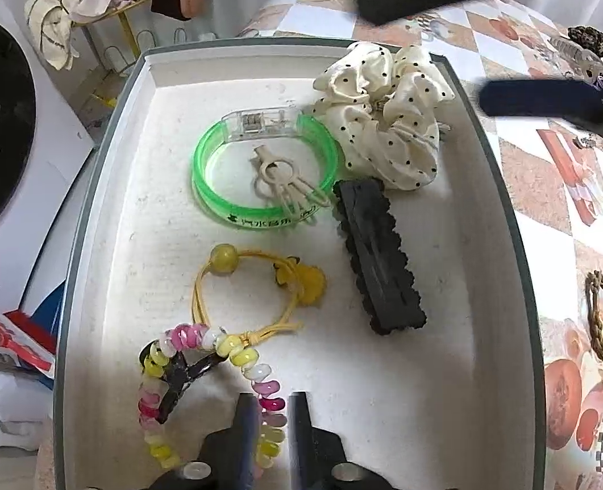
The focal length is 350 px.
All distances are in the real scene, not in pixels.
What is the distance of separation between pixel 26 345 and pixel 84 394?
574 mm

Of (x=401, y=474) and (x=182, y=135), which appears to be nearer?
(x=401, y=474)

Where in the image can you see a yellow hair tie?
(248, 289)

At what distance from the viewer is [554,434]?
0.141 metres

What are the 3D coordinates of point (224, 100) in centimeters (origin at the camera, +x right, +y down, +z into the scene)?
(-5.0, -10.0, 22.2)

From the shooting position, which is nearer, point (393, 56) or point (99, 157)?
point (99, 157)

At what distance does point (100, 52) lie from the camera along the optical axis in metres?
0.997

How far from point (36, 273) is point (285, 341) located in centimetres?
91.9

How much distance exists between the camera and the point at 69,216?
2.718 feet

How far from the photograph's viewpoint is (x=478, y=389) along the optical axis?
150 mm

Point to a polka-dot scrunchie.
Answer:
[385,107]

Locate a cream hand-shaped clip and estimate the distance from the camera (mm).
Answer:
[282,178], 181 mm

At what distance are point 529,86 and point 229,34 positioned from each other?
0.932 meters

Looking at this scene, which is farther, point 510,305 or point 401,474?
point 510,305

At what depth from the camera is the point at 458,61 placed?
0.906ft

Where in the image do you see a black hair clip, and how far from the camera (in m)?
(379, 255), 0.168 m

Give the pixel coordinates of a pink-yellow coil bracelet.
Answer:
(180, 380)

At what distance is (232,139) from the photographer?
7.87 inches

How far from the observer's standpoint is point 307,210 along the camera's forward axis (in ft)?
0.574

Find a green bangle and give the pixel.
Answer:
(208, 164)

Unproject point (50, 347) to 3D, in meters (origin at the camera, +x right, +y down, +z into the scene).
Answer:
(-0.511, 0.185, 0.557)

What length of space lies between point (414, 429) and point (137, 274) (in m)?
0.157

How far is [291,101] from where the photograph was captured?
22.2 cm
